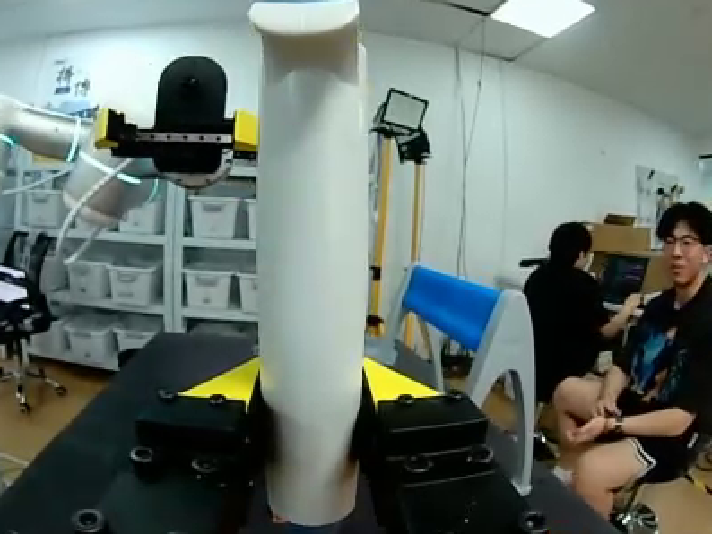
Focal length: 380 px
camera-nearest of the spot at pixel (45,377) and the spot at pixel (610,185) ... the spot at pixel (45,377)
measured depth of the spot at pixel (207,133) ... 0.29 metres
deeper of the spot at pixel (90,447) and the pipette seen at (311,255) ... the spot at pixel (90,447)
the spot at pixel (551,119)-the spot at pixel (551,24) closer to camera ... the spot at pixel (551,24)
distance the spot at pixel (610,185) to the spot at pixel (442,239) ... 2.15 metres
